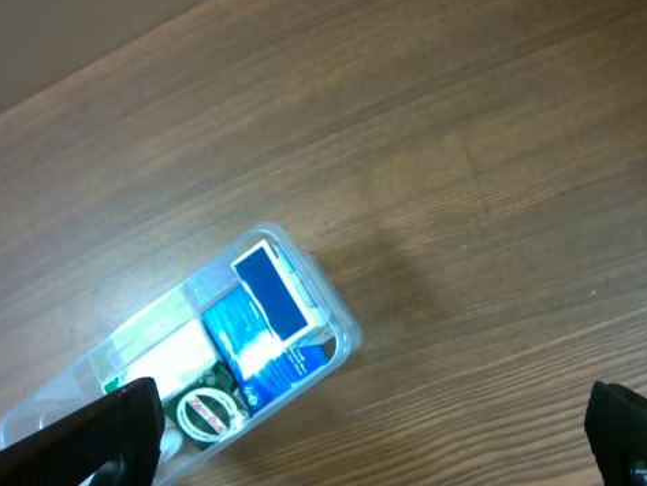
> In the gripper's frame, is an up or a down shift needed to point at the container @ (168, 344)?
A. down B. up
A. down
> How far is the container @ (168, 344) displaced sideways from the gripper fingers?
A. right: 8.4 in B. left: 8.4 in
B. left: 8.4 in
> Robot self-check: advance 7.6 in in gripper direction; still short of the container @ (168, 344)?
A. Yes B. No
A. Yes
